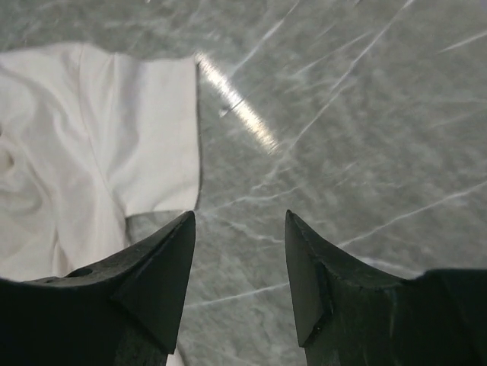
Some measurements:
**left or right of the gripper, the cloth @ (99, 137)?**
left

**How far forward along the tool axis does the cloth @ (99, 137) sit relative to the gripper's fingertips (cm)?**
20.5

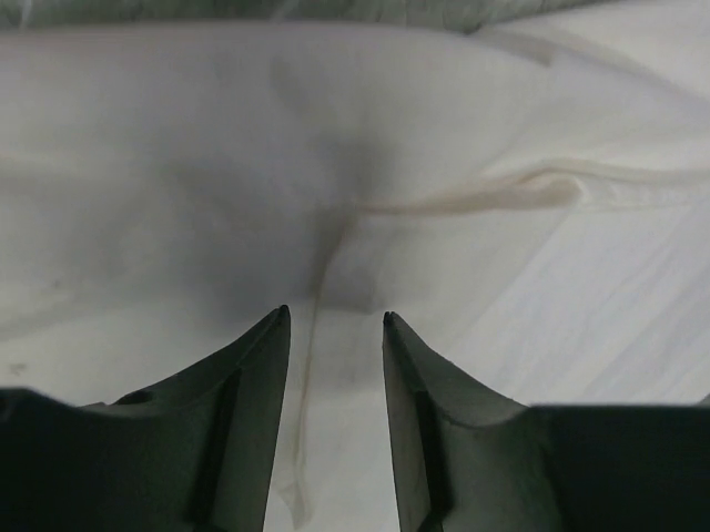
**left or right of the gripper, the cloth @ (499, 187)?**
right

**How far forward along the tool axis does the cloth @ (499, 187) sit relative to the gripper's fingertips (cm)?**
5.2

